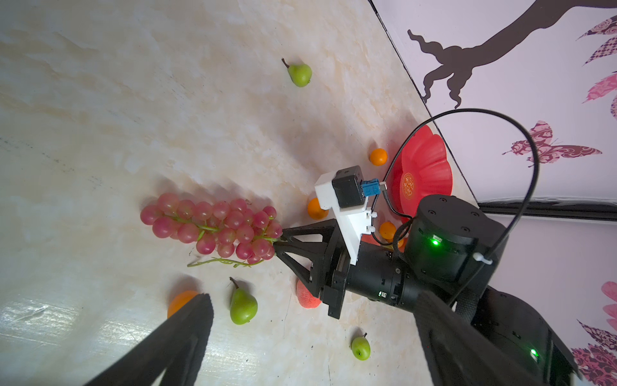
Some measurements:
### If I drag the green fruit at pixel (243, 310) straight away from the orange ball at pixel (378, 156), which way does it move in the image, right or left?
Left.

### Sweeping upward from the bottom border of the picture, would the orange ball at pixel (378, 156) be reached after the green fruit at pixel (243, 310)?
Yes.

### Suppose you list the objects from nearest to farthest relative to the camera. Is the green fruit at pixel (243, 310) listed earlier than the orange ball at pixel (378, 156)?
Yes.

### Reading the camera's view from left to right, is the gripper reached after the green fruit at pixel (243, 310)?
Yes.

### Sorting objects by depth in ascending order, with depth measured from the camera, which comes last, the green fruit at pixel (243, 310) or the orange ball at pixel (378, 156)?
The orange ball.

